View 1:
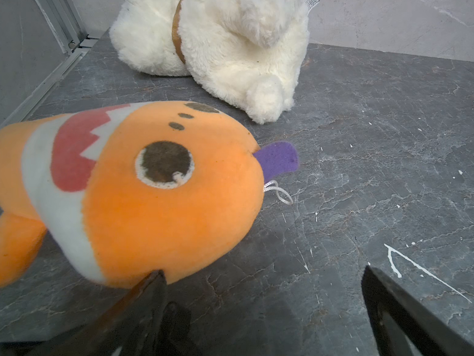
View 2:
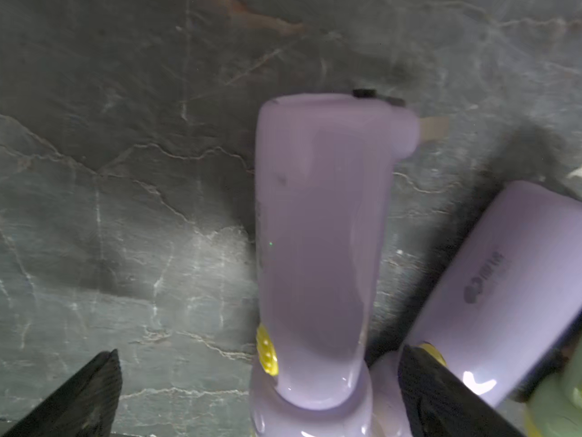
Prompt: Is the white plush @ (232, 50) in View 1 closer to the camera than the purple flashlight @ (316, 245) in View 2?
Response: No.

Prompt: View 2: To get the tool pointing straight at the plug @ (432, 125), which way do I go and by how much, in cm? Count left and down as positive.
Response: -5.9, -6.2

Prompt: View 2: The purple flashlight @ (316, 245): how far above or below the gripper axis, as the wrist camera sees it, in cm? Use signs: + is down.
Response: -4.2

